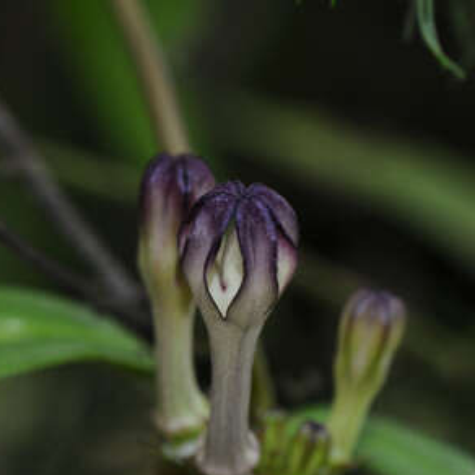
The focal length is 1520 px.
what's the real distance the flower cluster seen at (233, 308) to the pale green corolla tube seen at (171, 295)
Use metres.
0.016 meters
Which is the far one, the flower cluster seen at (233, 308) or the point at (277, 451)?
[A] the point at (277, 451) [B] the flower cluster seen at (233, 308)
A
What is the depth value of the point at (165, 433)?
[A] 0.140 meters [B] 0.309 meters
A
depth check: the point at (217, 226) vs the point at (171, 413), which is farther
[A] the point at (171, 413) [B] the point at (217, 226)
A
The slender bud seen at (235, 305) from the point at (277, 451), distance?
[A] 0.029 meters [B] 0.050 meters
A
